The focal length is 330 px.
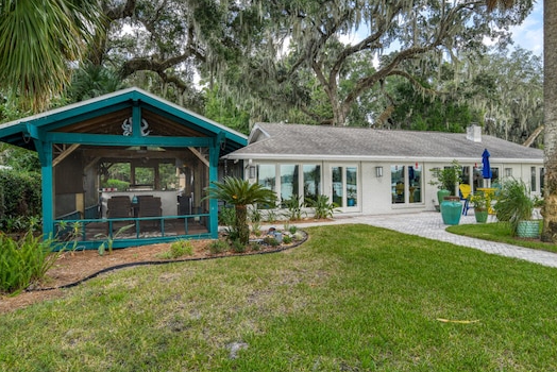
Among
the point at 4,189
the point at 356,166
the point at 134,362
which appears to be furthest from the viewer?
the point at 356,166

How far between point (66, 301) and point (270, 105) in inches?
705

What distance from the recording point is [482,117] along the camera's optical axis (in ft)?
89.9

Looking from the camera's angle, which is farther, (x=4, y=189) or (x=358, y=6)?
(x=358, y=6)

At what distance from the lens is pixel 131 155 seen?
34.8 feet

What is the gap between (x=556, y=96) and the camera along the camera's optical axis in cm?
649

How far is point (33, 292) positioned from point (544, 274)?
7.04 meters

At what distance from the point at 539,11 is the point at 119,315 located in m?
24.7

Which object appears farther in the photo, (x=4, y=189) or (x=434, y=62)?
(x=434, y=62)

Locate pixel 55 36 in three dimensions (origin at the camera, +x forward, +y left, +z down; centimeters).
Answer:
(400, 253, -170)

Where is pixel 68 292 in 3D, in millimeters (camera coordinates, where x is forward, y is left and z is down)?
(4388, 2646, 1359)

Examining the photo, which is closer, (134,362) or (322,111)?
(134,362)

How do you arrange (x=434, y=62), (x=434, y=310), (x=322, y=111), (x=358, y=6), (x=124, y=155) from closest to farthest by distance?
1. (x=434, y=310)
2. (x=124, y=155)
3. (x=358, y=6)
4. (x=434, y=62)
5. (x=322, y=111)

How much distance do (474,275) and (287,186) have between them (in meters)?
7.70

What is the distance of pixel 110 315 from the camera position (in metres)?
3.63

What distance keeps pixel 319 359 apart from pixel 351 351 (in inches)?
11.4

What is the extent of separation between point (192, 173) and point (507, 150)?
1489 cm

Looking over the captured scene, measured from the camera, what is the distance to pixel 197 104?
19340 mm

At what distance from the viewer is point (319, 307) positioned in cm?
366

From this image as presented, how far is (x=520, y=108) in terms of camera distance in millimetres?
27603

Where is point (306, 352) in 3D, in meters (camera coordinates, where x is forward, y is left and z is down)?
(2.74, -0.24, 1.40)

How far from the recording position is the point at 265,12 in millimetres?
14548

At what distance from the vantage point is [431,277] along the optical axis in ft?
14.9
